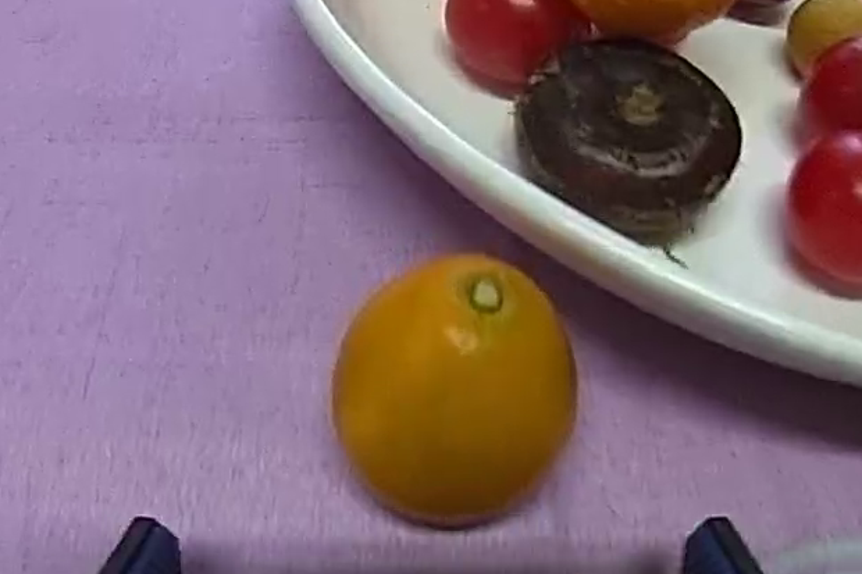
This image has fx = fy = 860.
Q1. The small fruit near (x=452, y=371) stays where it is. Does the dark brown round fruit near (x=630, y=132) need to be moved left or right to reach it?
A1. left

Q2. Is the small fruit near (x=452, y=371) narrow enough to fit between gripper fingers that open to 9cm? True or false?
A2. true

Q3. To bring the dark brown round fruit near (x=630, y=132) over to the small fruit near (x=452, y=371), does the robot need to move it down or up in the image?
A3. down

